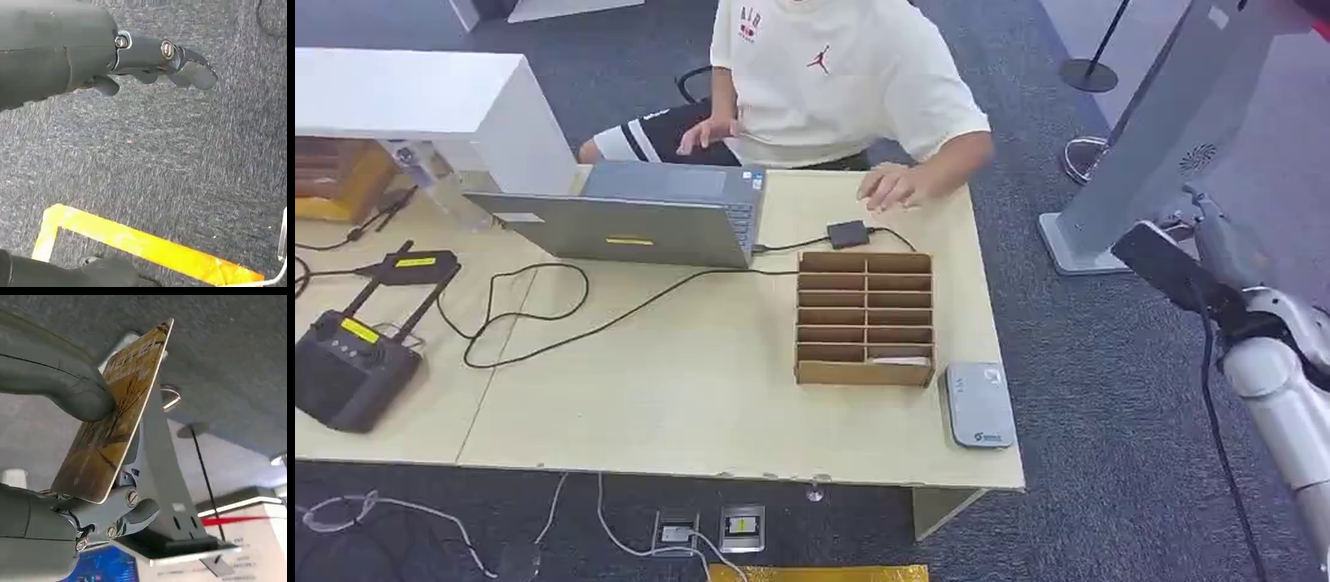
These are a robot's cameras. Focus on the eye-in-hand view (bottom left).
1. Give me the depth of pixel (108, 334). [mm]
about 1245 millimeters
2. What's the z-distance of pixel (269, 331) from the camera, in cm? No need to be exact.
about 147 centimeters
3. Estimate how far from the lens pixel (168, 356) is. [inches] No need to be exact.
about 58 inches
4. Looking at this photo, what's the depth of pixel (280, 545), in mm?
about 3818 millimeters
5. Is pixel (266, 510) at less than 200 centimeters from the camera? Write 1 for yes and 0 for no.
0
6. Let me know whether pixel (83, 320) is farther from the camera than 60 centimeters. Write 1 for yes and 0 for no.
1
